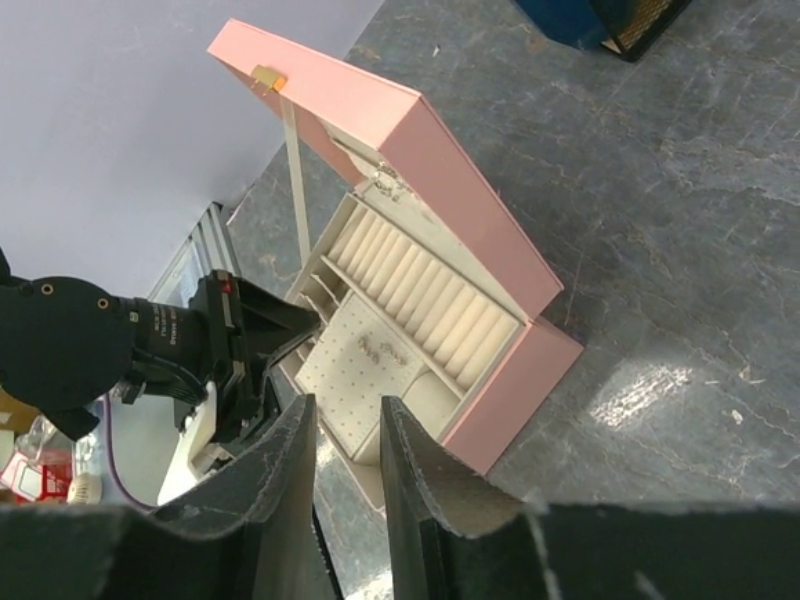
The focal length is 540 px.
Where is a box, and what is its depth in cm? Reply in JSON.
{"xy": [430, 289], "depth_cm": 40.9}
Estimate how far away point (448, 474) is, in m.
0.091
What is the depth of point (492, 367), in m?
0.341
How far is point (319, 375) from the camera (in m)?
0.462
